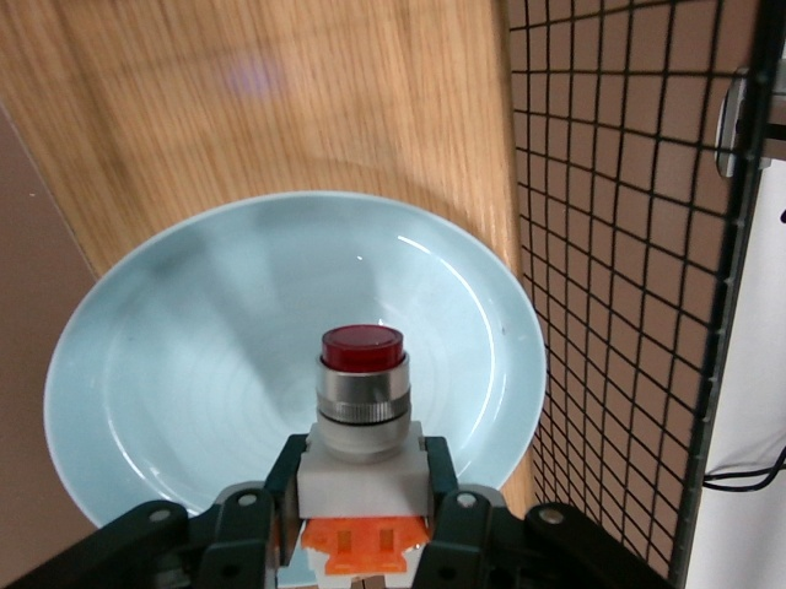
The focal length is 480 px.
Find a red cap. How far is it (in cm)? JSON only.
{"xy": [353, 349], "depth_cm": 12.6}
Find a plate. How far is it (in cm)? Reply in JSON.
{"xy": [181, 379], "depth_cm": 17.9}
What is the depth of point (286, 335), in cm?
18.1
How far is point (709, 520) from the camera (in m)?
0.622
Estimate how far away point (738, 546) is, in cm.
67.0
